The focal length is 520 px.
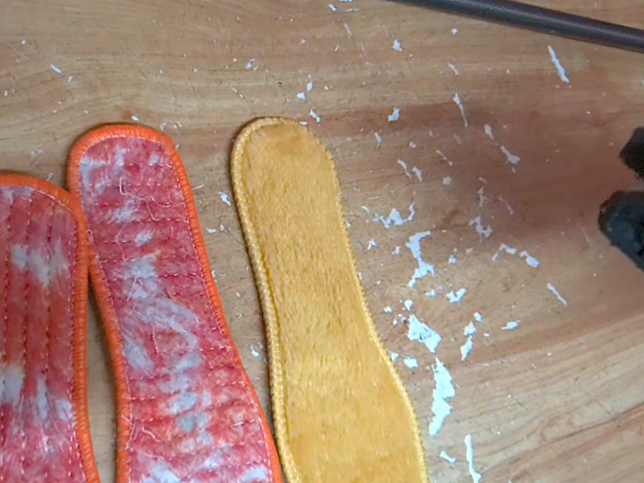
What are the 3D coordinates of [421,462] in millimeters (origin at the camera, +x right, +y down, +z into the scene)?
(51, 109, 283)

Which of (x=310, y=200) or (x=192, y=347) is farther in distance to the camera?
(x=310, y=200)

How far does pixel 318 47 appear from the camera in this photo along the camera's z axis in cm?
31.3

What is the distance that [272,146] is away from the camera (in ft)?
0.923

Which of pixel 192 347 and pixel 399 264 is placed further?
pixel 399 264

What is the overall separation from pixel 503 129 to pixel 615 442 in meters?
0.198

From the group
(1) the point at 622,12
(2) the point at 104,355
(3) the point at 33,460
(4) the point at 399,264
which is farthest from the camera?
(1) the point at 622,12

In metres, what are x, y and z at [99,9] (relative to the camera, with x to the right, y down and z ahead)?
(-0.112, -0.108, 0.254)

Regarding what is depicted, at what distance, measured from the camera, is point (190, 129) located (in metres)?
0.265

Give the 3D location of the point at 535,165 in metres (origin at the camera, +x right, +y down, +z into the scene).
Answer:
(0.138, -0.046, 0.378)

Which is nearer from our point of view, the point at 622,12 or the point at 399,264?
the point at 399,264

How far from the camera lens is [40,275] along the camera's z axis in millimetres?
209

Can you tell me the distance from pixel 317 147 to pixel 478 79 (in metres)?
0.138

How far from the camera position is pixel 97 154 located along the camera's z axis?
0.234 meters

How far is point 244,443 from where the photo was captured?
238 mm

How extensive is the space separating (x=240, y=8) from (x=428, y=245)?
0.541ft

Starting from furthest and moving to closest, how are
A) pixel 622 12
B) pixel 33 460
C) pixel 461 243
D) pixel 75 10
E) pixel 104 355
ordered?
pixel 622 12
pixel 461 243
pixel 75 10
pixel 104 355
pixel 33 460

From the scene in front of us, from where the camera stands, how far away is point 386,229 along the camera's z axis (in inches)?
12.18

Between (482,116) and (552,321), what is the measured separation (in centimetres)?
12.9

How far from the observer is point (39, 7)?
23.9 cm

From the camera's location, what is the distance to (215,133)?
272mm

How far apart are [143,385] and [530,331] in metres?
0.238

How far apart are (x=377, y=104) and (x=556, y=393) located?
197 mm
